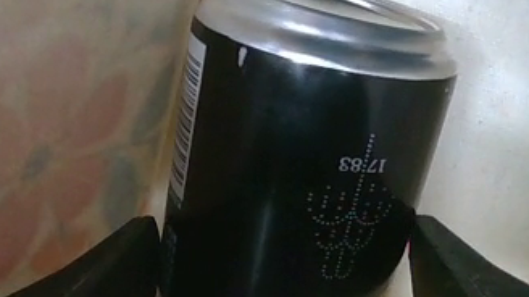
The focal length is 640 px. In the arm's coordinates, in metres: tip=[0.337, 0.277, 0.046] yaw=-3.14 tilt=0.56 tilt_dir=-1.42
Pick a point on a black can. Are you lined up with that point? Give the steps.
Black can: at (316, 84)
Spot straight below the gripper: (283, 232)
Offset right in the picture ≈ 0.010 m
Offset up in the picture ≈ 0.042 m
Picture right, in the arm's axes = (cos(yaw), sin(yaw)) = (cos(-3.14), sin(-3.14)) = (-1.000, -0.002)
Picture up, in the arm's axes = (-sin(yaw), cos(yaw)) = (0.002, -1.000)
Move = offset right · picture right + offset up · picture up = 0.010 · (-1.000, -0.002) + 0.042 · (0.002, -1.000) = (-0.010, -0.042) m
Goal = tip + move = (0.337, 0.277) + (-0.010, -0.042) = (0.327, 0.235) m
Length of the move = √((-0.010)² + (-0.042)²) = 0.043 m
Lined up (within 0.02 m)? 0.043 ≥ 0.02, so no
